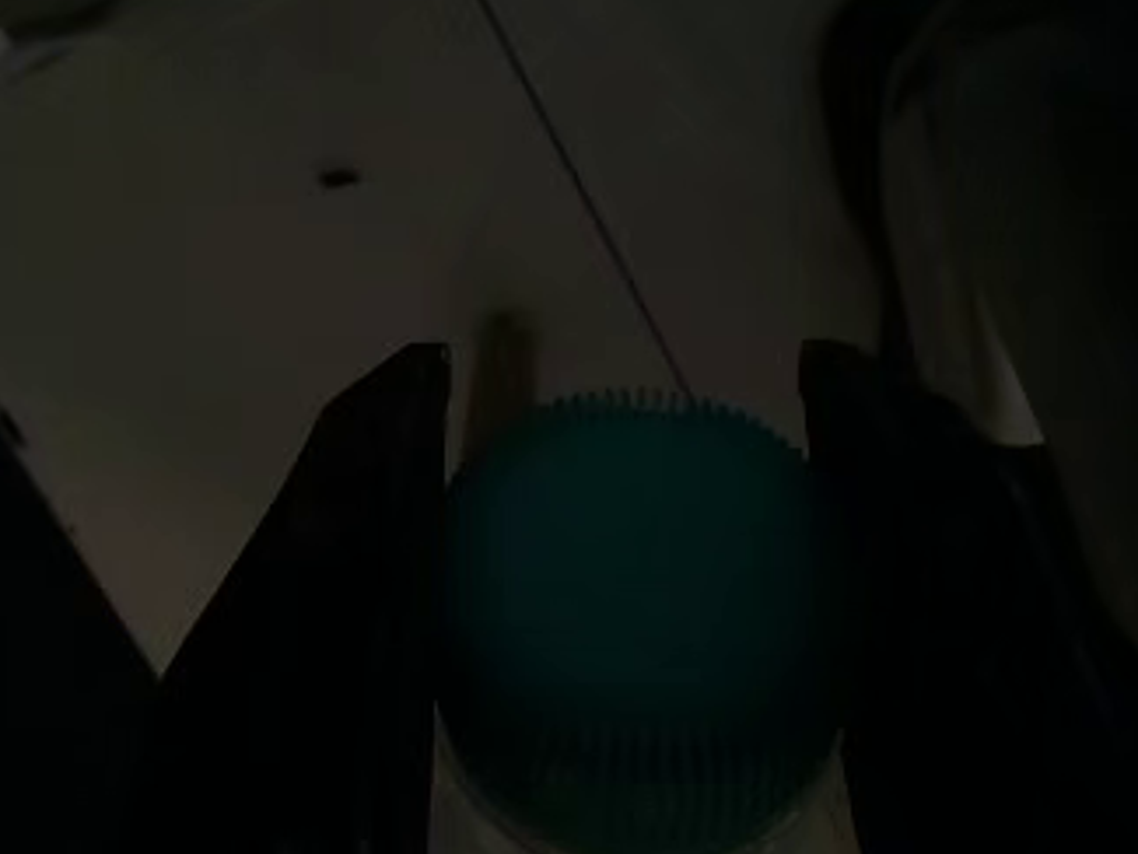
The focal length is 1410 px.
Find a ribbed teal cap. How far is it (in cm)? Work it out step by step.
Pixel: (642, 554)
Opposite edges: (444, 626), (833, 639)
Size in pixels = sqrt((833 - 444)^2 + (639 - 626)^2) = 389 px
Actual size: about 2.4 cm
Distance = focal length * actual size / size in pixels = 1410 * 2.4 / 389 = 8.7 cm
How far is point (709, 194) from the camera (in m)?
0.60
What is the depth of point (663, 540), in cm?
8.7
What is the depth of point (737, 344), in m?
0.62
